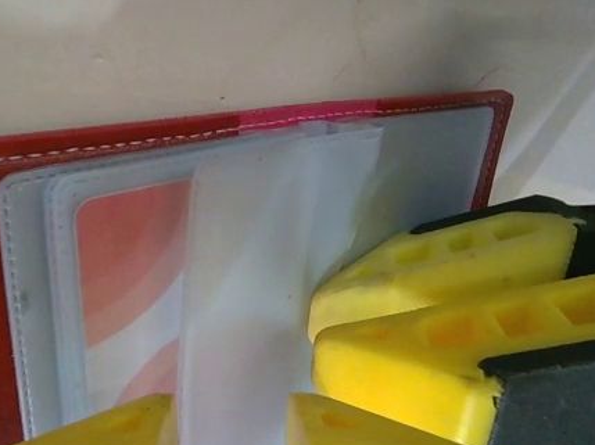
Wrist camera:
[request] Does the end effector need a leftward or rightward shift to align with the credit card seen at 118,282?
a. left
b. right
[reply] a
